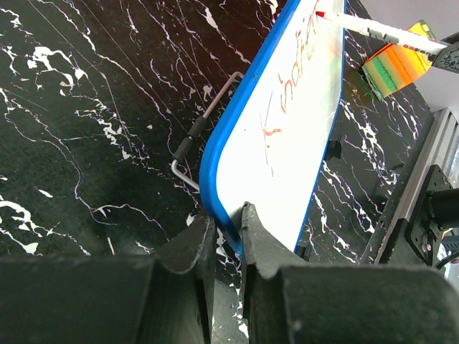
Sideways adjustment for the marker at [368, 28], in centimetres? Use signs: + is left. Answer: -9.9
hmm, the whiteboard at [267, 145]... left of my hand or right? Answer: right
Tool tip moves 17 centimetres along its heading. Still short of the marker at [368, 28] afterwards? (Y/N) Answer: N.
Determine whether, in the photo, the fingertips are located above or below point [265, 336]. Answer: Above.
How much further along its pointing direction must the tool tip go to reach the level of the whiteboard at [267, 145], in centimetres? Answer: 3.0
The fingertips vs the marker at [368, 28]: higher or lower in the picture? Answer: Lower.
